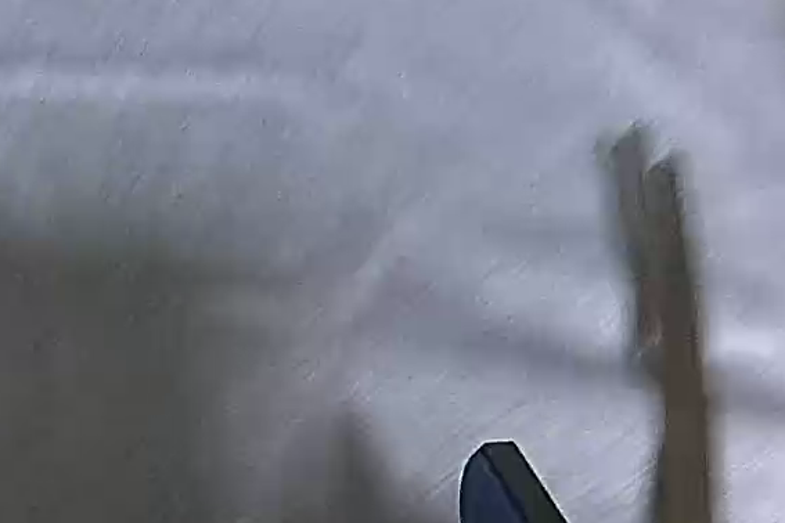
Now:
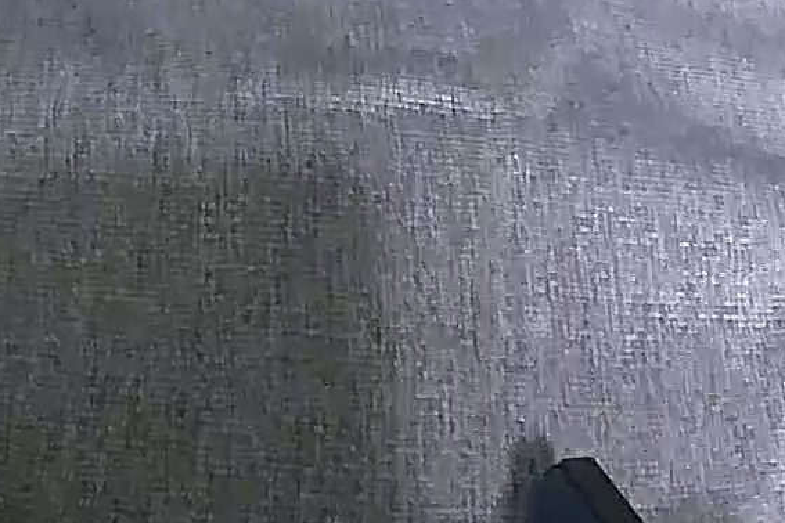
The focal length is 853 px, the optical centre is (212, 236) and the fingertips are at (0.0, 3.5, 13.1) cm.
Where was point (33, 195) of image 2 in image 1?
out of view
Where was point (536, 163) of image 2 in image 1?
[340, 361]
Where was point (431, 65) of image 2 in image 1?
[262, 272]
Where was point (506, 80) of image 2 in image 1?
[322, 288]
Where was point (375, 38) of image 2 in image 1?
[220, 245]
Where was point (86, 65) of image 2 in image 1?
out of view
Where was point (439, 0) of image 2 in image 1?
[277, 211]
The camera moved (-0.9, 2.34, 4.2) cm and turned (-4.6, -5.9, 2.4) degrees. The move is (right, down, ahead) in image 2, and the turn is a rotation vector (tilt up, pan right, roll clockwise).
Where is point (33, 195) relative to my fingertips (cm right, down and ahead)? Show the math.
Same point in image 1: out of view, so can't triangulate
Depth ≈ 13.9 cm
Right of the camera = (x − centre x) × depth / focal length = (33 − 212) × 13.9 / 853 = -2.9 cm
Down from the camera = (y − centre y) × depth / focal length = (195 − 236) × 13.9 / 853 = -0.7 cm
From the fingertips = (right, down, depth) − fingertips = (-2.9, -0.7, 13.9) − (0.0, 3.5, 13.1) = (-2.9, -4.2, 0.8) cm
Would the fingertips close on that exact spot? no
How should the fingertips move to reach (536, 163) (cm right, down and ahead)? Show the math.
Same point in image 1: (340, 361)
Lens distortion: significant, but it mostly cancels in the depth
Corrected for the turn = (340, 361) rotated by (4.6, 5.9, -2.4) degrees = (434, 286)
Shift in y = 286 − 163 = 123 px
Pixels from centre = 286 − 236 = 50 px
Depth = (focal length × move down − pixels from centre × move ahead) / shift = (853 × 2.34 − 50 × 4.2) / 123 = (1996.02 − 210) / 123 = 1786.02 / 123 = 14.5 cm
Right of the camera ≈ 5.9 cm
Down from the camera ≈ -1.3 cm
From the fingertips = (right, down, depth) − fingertips = (5.9, -1.3, 14.5) − (0.0, 3.5, 13.1) = (5.9, -4.8, 1.4) cm
Would the fingertips close on that exact spot? no
